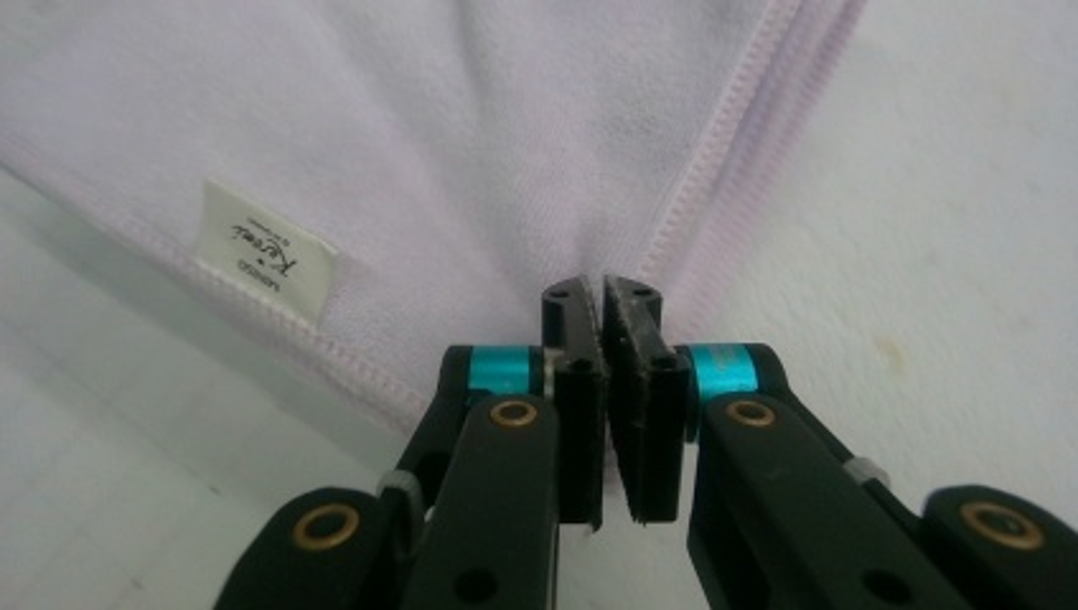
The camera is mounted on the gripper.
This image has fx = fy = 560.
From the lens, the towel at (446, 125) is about 17.1 centimetres away.
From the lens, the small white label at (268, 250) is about 15.0 centimetres away.
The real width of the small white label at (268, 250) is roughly 2.2 centimetres.
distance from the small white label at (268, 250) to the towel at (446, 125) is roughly 6.4 centimetres
